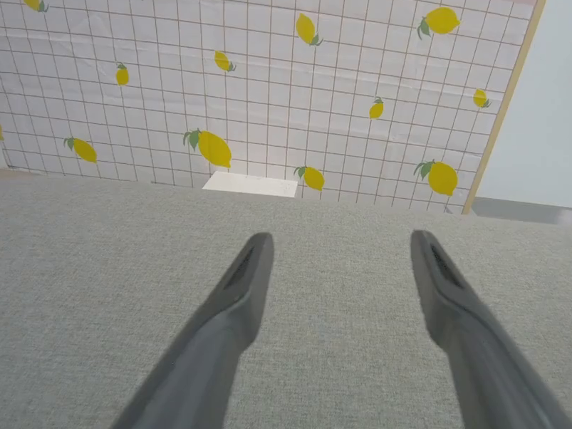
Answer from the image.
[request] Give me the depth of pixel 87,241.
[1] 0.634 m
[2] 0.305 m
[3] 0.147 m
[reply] 2
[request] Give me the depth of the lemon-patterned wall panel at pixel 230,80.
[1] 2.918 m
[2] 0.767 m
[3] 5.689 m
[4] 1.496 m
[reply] 2
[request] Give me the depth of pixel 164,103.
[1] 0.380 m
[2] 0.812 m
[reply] 2
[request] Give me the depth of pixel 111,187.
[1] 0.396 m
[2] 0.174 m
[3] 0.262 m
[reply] 1
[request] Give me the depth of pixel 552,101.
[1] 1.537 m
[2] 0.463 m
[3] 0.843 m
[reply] 3
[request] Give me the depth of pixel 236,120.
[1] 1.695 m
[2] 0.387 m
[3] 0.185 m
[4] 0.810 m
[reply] 4
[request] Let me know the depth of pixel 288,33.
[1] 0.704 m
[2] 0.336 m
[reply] 1
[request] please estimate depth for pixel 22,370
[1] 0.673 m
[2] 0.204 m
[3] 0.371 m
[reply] 2
